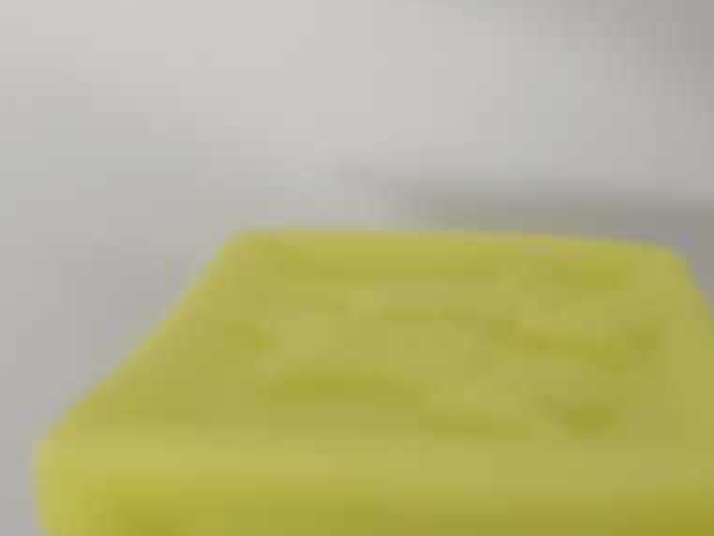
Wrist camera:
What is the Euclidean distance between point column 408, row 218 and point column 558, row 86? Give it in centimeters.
approximately 3 centimeters

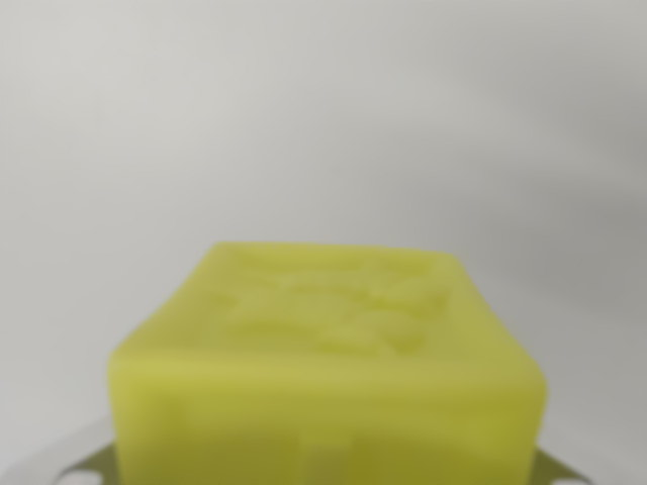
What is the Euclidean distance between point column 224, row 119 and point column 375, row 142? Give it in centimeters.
approximately 10 centimeters

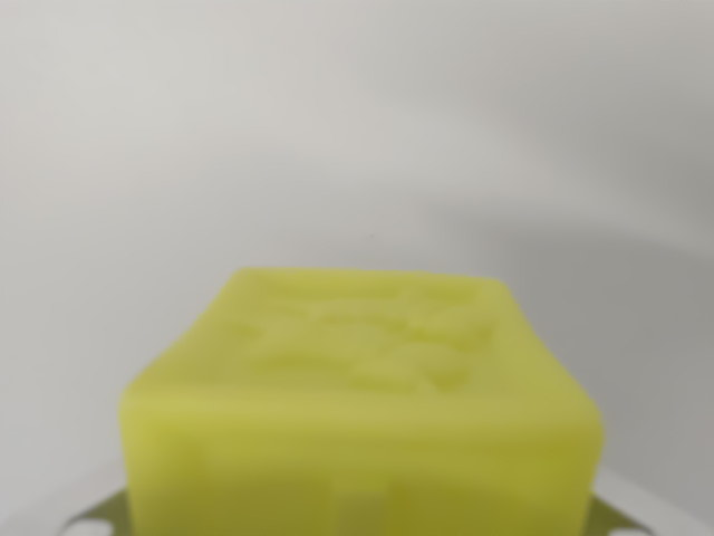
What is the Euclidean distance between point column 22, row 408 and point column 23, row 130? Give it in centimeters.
approximately 11 centimeters

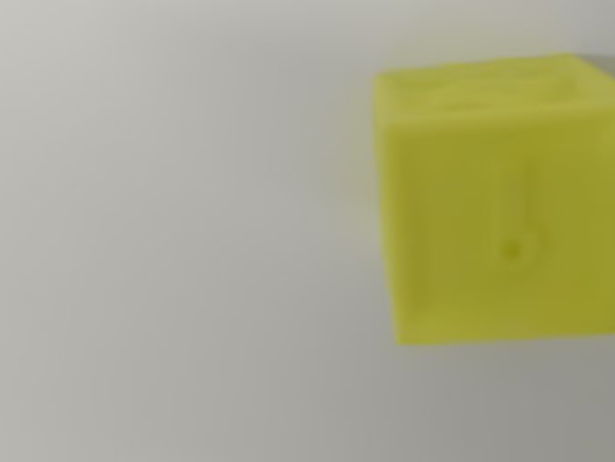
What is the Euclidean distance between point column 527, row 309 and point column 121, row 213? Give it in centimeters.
approximately 11 centimeters

